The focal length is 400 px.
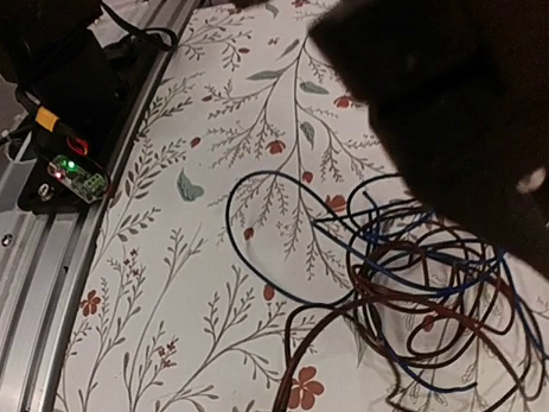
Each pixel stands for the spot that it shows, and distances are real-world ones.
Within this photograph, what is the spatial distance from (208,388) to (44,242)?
0.16 m

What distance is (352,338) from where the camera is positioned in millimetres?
174

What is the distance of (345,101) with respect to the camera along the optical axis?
0.857 ft

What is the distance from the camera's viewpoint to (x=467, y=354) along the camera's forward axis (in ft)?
0.52

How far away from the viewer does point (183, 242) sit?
0.22 meters

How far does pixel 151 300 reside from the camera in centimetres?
20.5

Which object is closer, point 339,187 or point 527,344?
point 527,344

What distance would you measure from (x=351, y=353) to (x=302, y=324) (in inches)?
1.05

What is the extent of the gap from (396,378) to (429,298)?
0.04 m

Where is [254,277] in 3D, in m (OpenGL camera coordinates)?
(-0.010, -0.036, -0.201)

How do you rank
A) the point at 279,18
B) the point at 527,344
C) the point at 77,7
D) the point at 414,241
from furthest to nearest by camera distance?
the point at 279,18, the point at 77,7, the point at 414,241, the point at 527,344

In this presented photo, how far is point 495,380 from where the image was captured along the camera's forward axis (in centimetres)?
14.8

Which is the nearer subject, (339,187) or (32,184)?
(339,187)

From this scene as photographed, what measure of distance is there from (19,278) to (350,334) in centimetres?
21.3

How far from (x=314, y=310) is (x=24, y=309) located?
0.595ft

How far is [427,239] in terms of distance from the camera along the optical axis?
0.19 metres

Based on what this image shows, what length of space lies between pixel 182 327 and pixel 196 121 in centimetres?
14.8

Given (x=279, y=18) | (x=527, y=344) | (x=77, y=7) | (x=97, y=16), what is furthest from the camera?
(x=279, y=18)

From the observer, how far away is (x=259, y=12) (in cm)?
35.5

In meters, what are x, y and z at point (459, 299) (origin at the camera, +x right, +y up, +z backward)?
(0.087, -0.043, -0.173)

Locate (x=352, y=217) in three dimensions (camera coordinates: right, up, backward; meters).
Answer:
(0.041, -0.006, -0.209)

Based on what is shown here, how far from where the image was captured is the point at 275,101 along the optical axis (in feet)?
0.90

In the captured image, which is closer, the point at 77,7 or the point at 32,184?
the point at 77,7
